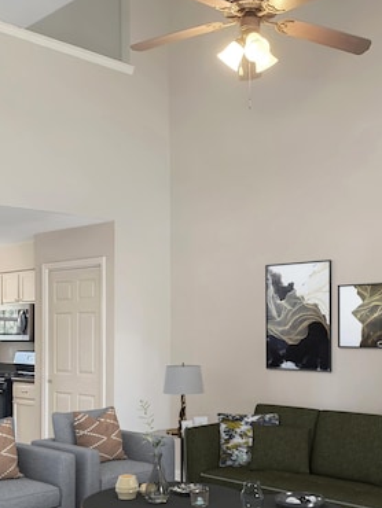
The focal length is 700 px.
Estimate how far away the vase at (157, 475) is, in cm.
414.8
